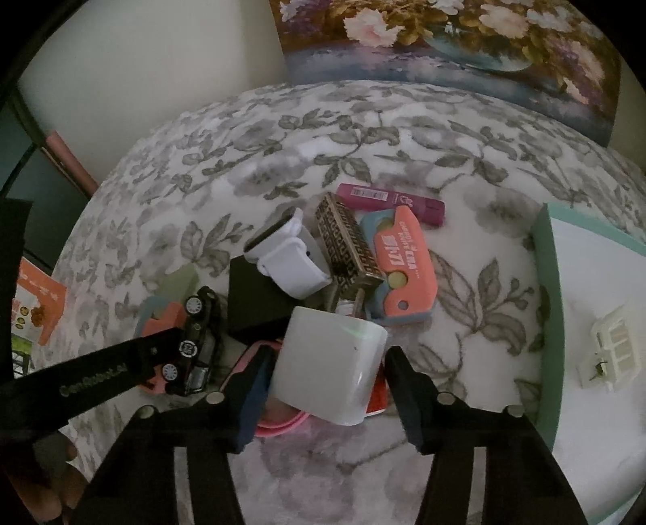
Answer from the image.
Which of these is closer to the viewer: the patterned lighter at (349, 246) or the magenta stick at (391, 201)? Of the patterned lighter at (349, 246) and the magenta stick at (391, 201), the camera is closer to the patterned lighter.
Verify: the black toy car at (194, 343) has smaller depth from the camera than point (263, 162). yes
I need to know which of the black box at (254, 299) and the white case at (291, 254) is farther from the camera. Between the black box at (254, 299) and the white case at (291, 254), the greater distance from the camera belongs to the black box.
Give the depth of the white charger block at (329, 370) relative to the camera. Seen from the camera, the white charger block at (329, 370) lies at a depth of 91 mm.
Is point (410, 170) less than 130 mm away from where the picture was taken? no
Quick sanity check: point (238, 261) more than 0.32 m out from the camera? no
